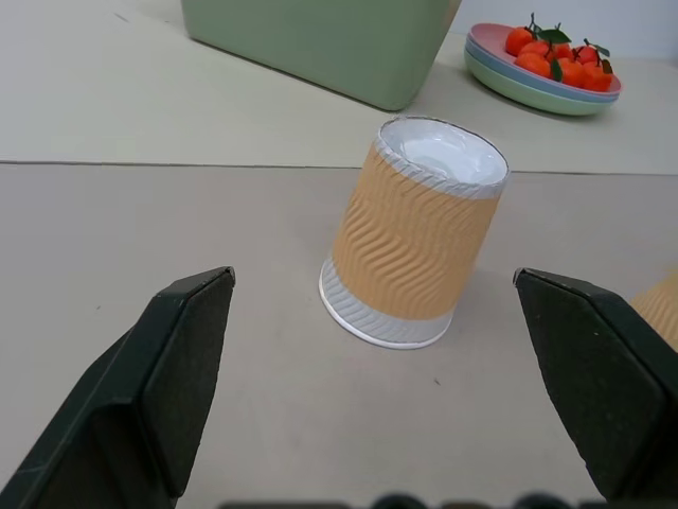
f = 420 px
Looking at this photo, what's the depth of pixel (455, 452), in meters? 0.166
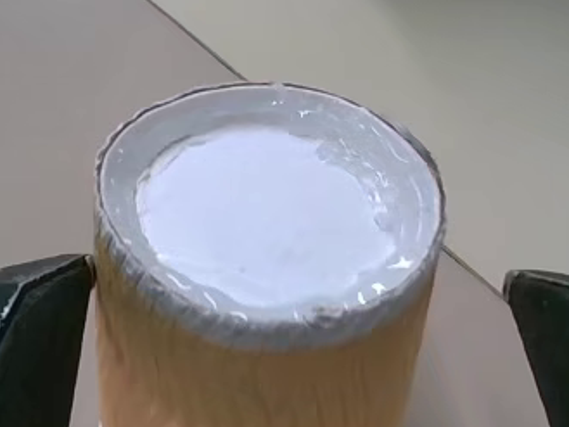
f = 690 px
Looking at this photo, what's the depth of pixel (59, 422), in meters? 0.087
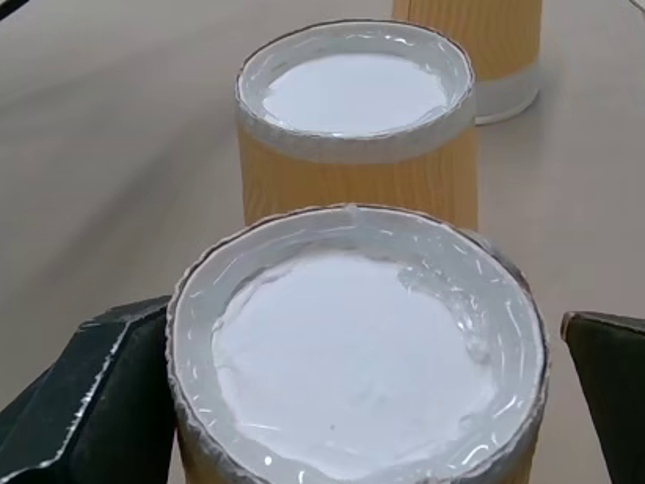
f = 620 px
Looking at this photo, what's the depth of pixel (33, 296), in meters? 0.225
